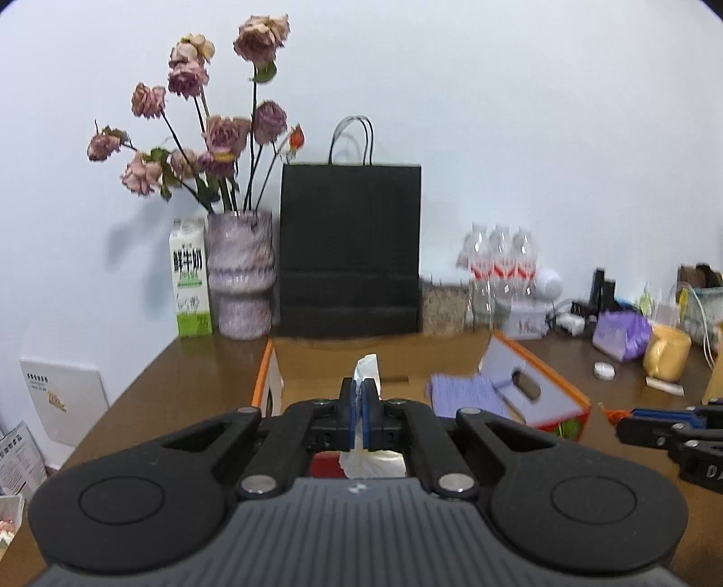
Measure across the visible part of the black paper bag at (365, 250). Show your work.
True size ≈ 25.1 cm
Edge pixels: (280, 249), (418, 252)
Size in the image = √((418 - 280)² + (252 - 249)²) = 138 px
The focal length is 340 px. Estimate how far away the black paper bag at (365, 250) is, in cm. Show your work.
Distance = focal length · true size / size in the image = 340 · 25.1 / 138 = 61.8 cm
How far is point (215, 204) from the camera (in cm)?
58.9
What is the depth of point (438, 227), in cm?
71.7
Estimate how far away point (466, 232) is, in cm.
72.4
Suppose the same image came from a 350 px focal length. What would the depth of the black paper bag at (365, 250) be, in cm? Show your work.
Distance = focal length · true size / size in the image = 350 · 25.1 / 138 = 63.7 cm
